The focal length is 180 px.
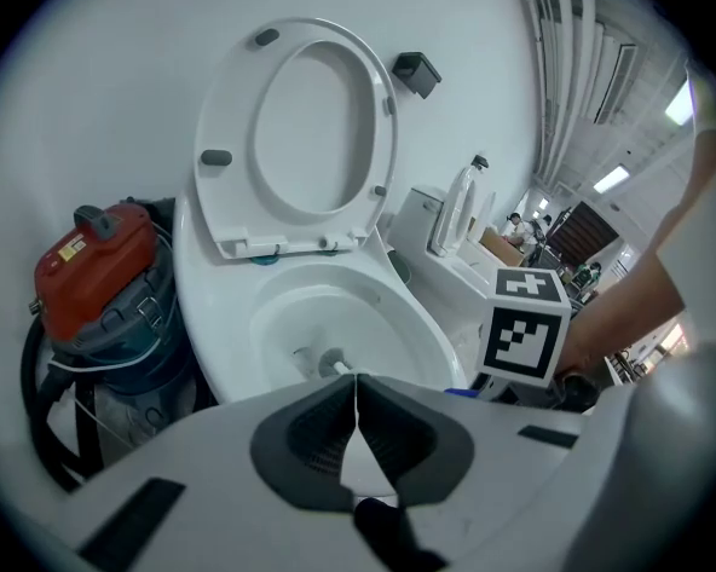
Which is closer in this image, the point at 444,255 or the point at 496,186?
the point at 444,255

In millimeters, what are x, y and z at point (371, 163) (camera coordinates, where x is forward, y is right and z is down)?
(327, 29, -246)

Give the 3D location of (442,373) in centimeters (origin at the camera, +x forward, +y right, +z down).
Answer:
(29.5, 15.2, 15.6)

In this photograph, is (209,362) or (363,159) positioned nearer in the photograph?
(209,362)

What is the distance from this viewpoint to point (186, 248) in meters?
0.17

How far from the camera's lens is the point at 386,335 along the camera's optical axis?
0.41m

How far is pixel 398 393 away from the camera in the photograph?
0.265 feet

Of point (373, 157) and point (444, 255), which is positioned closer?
point (373, 157)

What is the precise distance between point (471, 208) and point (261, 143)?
0.99 metres

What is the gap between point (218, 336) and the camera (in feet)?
0.55

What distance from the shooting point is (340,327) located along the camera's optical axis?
439mm

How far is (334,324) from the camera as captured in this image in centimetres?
43.9

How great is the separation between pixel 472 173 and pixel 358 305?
0.82 metres

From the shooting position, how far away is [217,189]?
0.18 metres

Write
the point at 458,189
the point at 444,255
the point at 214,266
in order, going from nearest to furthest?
the point at 214,266, the point at 458,189, the point at 444,255

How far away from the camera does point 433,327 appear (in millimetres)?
352

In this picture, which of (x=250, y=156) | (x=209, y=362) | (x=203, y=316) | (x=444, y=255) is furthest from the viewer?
(x=444, y=255)

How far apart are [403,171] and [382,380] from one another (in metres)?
1.03

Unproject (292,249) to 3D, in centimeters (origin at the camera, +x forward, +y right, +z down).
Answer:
(31.7, -12.0, -6.7)

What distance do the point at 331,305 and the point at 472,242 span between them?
5.514 feet

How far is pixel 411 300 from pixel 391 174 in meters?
0.29

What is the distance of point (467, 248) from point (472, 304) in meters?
1.01

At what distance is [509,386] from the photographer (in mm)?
124
